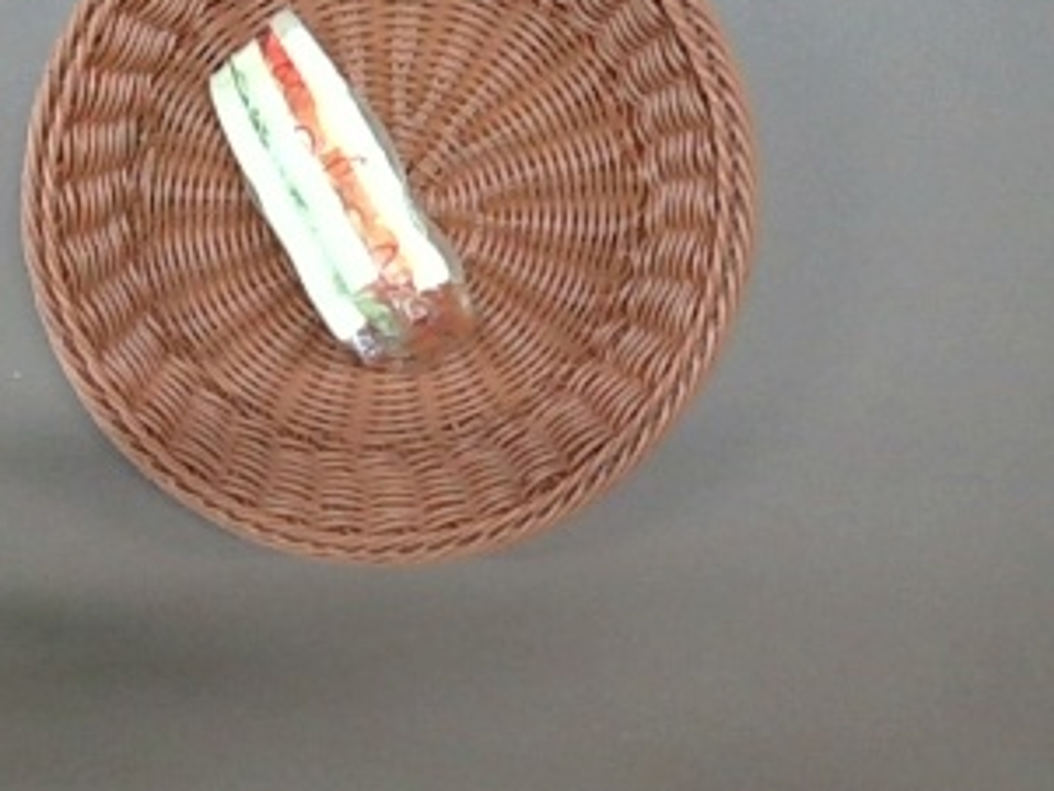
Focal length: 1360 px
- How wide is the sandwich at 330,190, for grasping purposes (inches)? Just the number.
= 2.0
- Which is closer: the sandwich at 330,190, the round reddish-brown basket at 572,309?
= sandwich
